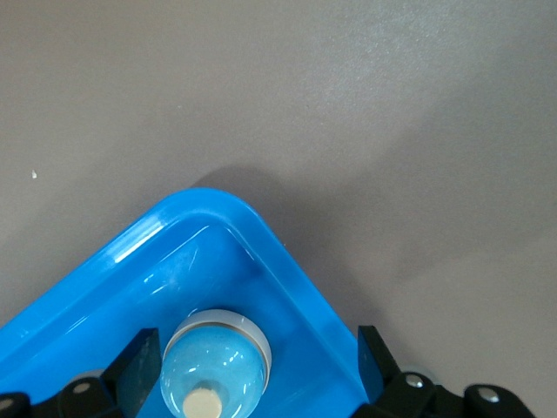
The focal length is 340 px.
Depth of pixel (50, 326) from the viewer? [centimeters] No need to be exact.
18 centimeters
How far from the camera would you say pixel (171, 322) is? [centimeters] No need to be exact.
21 centimeters
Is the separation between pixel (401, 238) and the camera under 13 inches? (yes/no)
Yes
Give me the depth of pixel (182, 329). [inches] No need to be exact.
8 inches
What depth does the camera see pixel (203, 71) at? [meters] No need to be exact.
0.18 meters
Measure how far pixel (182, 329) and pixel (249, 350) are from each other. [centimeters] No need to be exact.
4 centimeters
